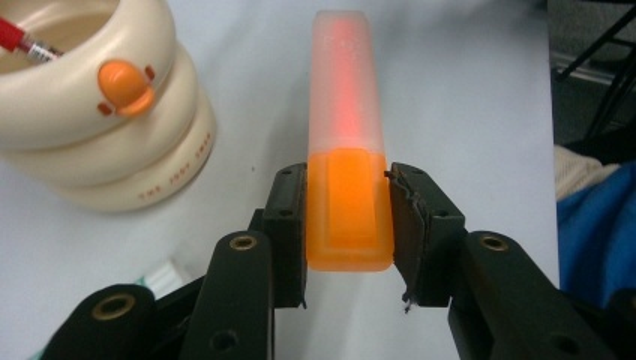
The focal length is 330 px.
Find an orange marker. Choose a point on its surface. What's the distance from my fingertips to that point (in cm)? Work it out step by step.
Where the fingertips would meet: at (345, 202), depth ≈ 11.4 cm
Orange marker: at (350, 224), depth ≈ 8.2 cm
Ahead = object depth − fingertip depth = 8.2 − 11.4 = -3.2 cm
Right of the fingertips ≈ -0.1 cm
Down from the fingertips ≈ 0.4 cm
Straight-line distance = √(ahead² + right² + down²) = √((-3.2)² + (-0.1)² + 0.4²) = 3.2 cm
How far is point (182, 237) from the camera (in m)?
0.186
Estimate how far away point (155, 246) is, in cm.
18.4
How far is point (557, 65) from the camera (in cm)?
103.6
